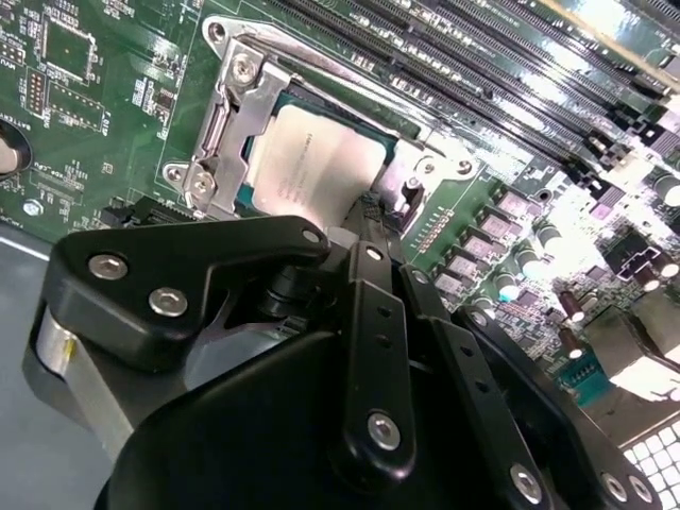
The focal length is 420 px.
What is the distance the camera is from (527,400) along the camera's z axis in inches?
3.90

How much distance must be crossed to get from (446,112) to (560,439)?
0.100 meters

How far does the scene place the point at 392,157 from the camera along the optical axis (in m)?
0.145

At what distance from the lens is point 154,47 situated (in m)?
0.138

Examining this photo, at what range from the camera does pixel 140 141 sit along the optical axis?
0.157 meters

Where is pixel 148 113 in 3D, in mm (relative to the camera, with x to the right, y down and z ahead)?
(-69, -50, 151)

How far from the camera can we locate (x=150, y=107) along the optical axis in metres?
0.150

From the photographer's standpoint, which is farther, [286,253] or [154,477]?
[286,253]

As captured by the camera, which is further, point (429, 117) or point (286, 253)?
point (429, 117)

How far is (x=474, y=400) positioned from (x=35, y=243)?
19.7 centimetres

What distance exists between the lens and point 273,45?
132 mm

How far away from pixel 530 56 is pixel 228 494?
137mm

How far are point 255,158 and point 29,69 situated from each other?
85mm

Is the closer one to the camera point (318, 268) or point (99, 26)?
point (318, 268)

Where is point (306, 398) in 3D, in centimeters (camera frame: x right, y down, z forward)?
(-0.5, 2.5, 7.1)

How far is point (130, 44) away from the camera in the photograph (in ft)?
0.453

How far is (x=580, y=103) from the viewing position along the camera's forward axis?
0.433 feet

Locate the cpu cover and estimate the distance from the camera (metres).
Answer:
[230, 106], 0.141 metres
